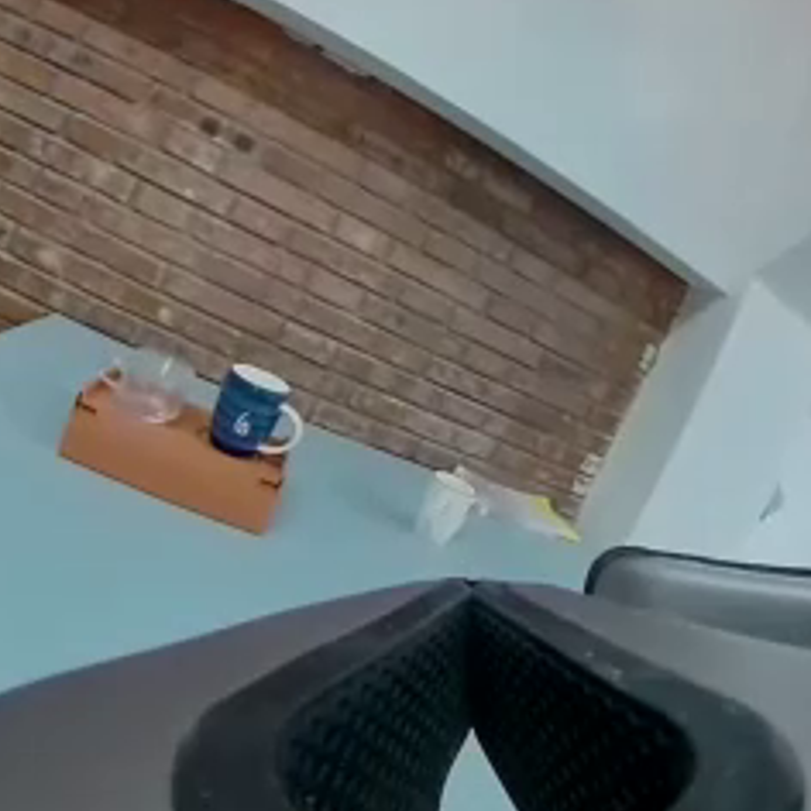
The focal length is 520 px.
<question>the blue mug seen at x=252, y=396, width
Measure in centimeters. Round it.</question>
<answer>10 centimeters</answer>
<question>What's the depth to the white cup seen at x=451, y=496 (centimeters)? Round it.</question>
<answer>73 centimeters</answer>
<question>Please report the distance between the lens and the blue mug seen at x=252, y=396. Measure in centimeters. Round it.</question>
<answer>54 centimeters</answer>
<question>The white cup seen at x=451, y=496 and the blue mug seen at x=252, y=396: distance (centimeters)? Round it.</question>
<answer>33 centimeters</answer>
